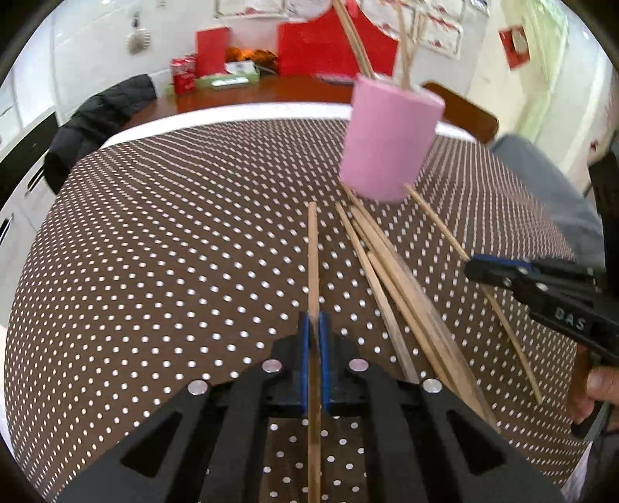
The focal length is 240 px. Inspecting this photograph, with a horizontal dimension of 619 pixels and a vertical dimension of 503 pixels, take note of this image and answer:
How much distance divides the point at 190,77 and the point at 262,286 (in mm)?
646

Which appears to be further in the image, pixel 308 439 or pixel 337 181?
pixel 337 181

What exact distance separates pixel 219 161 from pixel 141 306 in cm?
17.5

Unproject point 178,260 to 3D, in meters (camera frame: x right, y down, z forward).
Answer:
(-0.096, 0.001, 0.154)

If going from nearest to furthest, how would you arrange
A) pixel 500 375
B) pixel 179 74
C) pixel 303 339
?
pixel 303 339 → pixel 500 375 → pixel 179 74

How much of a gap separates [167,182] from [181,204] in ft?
0.157

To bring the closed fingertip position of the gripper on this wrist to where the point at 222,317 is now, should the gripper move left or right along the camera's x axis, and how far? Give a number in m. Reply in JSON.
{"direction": "left", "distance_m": 0.053}

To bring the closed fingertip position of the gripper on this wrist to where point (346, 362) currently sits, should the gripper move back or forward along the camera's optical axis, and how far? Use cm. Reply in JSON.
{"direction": "back", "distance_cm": 4.9}

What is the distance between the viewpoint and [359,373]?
0.074 metres

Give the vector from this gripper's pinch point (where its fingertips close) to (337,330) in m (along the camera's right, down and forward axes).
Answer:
(0.016, 0.008, 0.008)

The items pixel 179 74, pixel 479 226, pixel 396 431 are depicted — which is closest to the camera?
pixel 396 431

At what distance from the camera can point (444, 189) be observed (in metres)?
0.247

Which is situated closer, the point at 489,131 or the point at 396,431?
the point at 396,431

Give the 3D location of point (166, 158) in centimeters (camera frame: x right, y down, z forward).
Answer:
(-17.9, -12.5, 23.7)

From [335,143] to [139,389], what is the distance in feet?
1.045

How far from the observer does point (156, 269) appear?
0.147 meters

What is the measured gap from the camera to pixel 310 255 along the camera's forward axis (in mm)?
155

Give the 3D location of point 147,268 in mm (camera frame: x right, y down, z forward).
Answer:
(-122, 7, 147)

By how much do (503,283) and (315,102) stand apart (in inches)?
17.47

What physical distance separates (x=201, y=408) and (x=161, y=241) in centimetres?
15.0

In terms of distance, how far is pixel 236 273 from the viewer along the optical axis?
0.506 feet

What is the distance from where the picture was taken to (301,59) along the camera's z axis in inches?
22.32

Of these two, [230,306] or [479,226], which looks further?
[479,226]

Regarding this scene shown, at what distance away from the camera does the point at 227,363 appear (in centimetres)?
11.9

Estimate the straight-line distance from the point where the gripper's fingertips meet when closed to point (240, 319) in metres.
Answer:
0.042

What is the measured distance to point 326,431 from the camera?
102 millimetres

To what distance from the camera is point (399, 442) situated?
4.4cm
